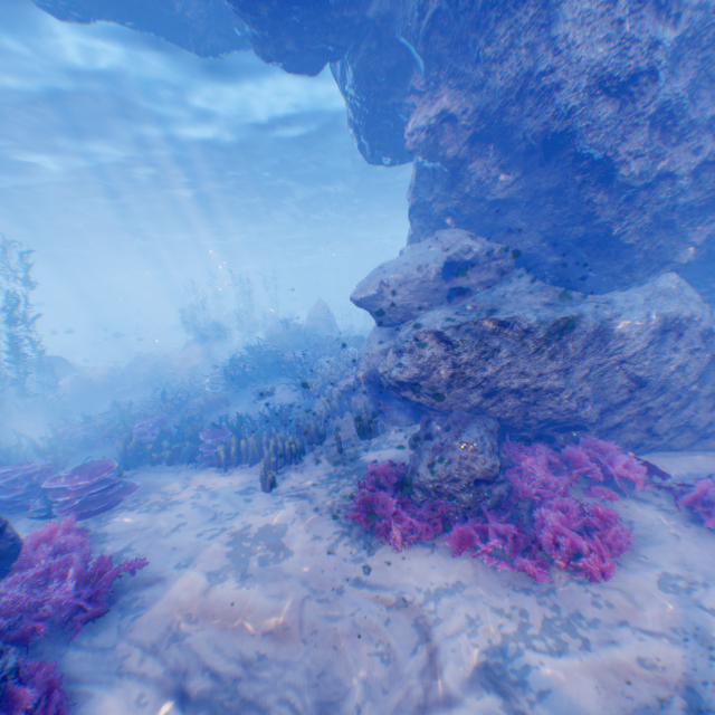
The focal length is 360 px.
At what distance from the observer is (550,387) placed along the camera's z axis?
22.2 ft

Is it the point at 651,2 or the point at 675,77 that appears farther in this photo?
the point at 675,77

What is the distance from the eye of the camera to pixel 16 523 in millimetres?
7250

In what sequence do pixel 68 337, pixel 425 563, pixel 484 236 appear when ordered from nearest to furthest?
pixel 425 563 → pixel 484 236 → pixel 68 337

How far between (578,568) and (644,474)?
3.03 meters

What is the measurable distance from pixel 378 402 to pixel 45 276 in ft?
218

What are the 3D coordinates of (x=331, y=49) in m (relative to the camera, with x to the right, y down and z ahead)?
(-0.63, -7.35, 8.54)

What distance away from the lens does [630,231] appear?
7.69 m

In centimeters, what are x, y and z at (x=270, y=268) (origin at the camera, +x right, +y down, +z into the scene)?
(-1673, -1716, 6906)

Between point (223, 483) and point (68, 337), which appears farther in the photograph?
point (68, 337)

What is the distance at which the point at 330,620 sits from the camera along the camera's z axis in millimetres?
4801

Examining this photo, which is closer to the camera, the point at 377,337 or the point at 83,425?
the point at 377,337

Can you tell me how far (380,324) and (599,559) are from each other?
6.58 metres

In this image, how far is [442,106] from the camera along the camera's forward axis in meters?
8.19

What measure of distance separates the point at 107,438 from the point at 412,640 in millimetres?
11941

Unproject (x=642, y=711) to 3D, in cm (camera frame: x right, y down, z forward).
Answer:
(289, 358, 362)

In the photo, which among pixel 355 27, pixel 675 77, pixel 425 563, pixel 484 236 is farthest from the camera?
pixel 484 236

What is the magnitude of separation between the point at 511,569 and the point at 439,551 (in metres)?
1.07

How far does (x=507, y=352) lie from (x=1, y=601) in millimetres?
8237

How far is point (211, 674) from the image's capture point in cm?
421

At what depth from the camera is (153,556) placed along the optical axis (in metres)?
5.86

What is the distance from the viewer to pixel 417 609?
4.89 meters

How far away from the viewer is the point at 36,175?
2030cm
